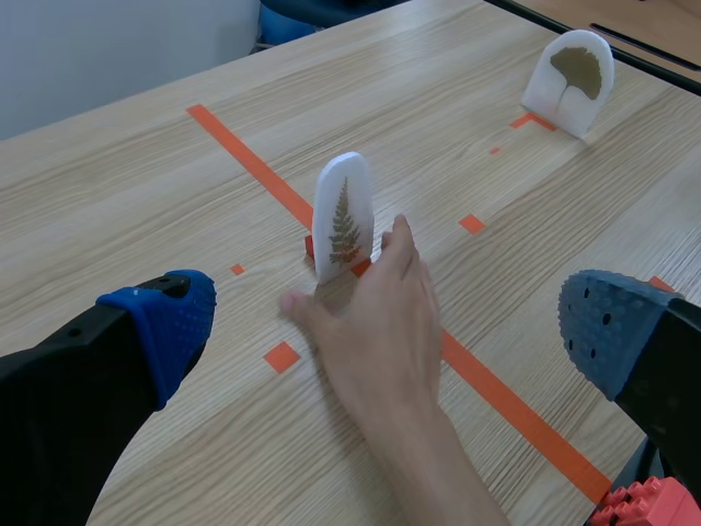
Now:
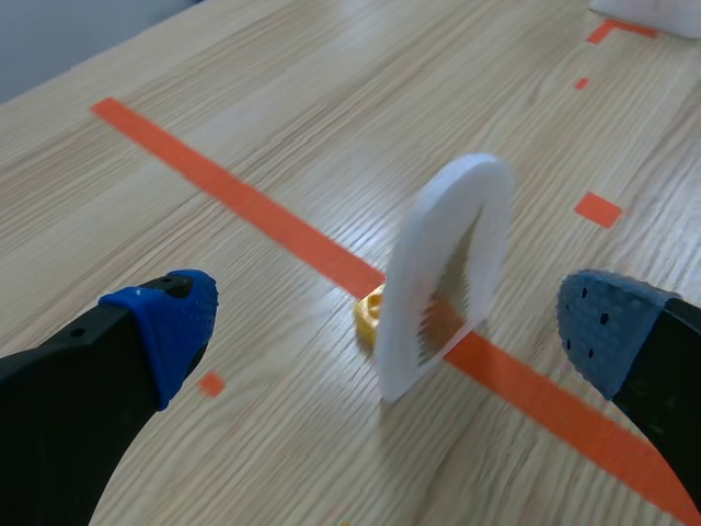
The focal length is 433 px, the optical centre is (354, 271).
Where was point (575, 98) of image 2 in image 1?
[487, 159]
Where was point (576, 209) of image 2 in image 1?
[459, 221]
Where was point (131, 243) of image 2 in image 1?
[204, 193]
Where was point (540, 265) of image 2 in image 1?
[427, 246]
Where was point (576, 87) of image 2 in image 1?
[490, 152]
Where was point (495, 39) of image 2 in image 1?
[452, 112]
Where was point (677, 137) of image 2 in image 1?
[536, 193]
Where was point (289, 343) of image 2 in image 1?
[282, 258]
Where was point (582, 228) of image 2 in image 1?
[458, 231]
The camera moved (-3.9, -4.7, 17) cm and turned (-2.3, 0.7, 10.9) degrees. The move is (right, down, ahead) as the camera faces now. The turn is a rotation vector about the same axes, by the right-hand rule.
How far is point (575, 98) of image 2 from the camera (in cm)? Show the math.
Same point in image 1: (487, 159)
Lens distortion: small
With the camera's turn undone = (487, 159) rotated by (2.3, -0.7, -10.9) degrees = (457, 118)
Disparity in x = 457 - 575 = -118 px
Pixels from centre = 457 - 354 = 103 px
Depth = (focal length * move right - pixels from centre * move ahead) / disparity = (433 * (-3.9) - 103 * 17) / (-118) = (-1688.7 - 1751) / (-118) = -3439.7 / (-118) = 29.1 cm
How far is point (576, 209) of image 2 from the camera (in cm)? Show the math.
Same point in image 1: (459, 221)
Lens distortion: small
With the camera's turn undone = (459, 221) rotated by (2.3, -0.7, -10.9) degrees = (441, 185)
Disparity in x = 441 - 576 = -135 px
Pixels from centre = 441 - 354 = 87 px
Depth = (focal length * move right - pixels from centre * move ahead) / disparity = (433 * (-3.9) - 87 * 17) / (-135) = (-1688.7 - 1479) / (-135) = -3167.7 / (-135) = 23.5 cm
